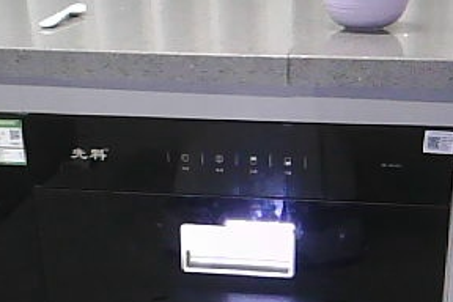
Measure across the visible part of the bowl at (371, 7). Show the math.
Physical span ≈ 11.2 cm
Opposite edges: (326, 7), (405, 7)
Span in the image = 405 - 326 = 79 px
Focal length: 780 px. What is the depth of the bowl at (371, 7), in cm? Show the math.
Depth = focal length × physical span / span in the image = 780 × 11.2 / 79 = 110.6 cm
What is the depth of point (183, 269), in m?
1.139
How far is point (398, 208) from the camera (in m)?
1.062
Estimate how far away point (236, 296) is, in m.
1.147
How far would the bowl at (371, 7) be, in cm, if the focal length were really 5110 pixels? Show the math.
Depth = focal length × physical span / span in the image = 5110 × 11.2 / 79 = 724.5 cm
